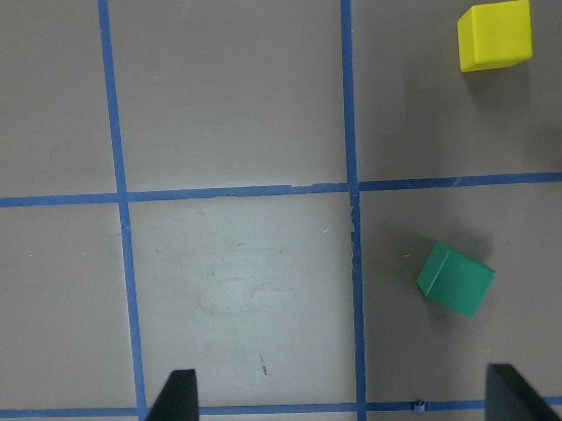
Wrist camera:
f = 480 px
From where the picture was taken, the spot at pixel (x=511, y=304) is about 0.49 m away.
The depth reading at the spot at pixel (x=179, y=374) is 0.14 m.
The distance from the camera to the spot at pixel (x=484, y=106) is 0.46 m.
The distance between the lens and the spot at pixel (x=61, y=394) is 0.55 m.
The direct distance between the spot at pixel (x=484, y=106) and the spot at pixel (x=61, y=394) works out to 0.55 m.
